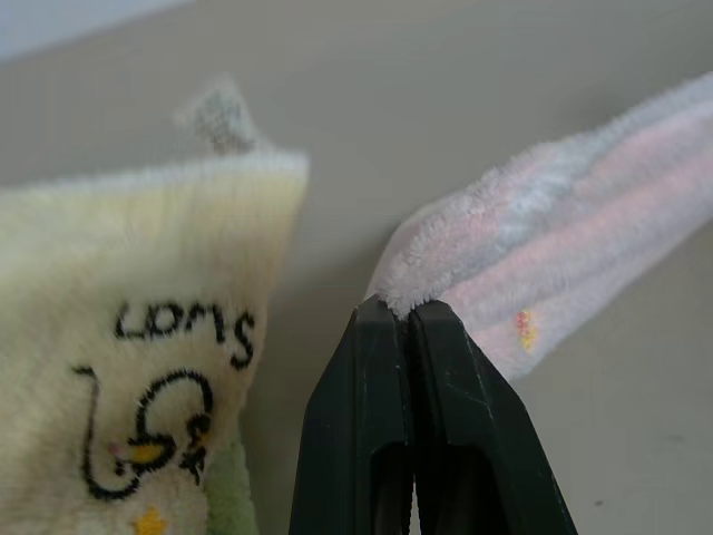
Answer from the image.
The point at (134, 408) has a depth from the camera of 3.9 inches.
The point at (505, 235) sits 4.0 inches from the camera.
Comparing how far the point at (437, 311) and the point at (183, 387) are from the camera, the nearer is the point at (437, 311).
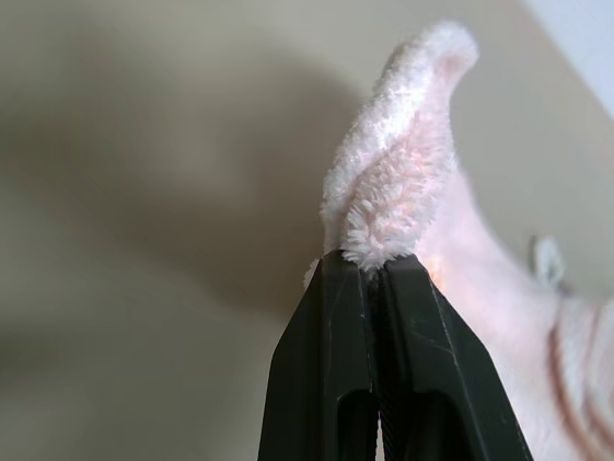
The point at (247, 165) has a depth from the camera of 5.7 inches.
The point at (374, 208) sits 3.1 inches from the camera.
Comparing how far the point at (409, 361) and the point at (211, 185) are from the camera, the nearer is the point at (409, 361).
